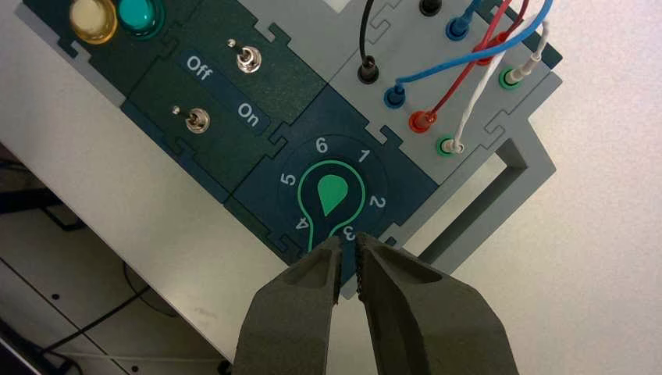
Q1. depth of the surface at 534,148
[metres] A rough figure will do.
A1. 0.21m

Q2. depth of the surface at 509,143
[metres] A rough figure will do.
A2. 0.22m

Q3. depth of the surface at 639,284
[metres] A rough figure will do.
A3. 0.30m

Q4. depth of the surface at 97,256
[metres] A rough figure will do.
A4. 0.55m

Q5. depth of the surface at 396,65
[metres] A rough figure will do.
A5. 0.21m

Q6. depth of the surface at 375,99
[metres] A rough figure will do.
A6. 0.22m

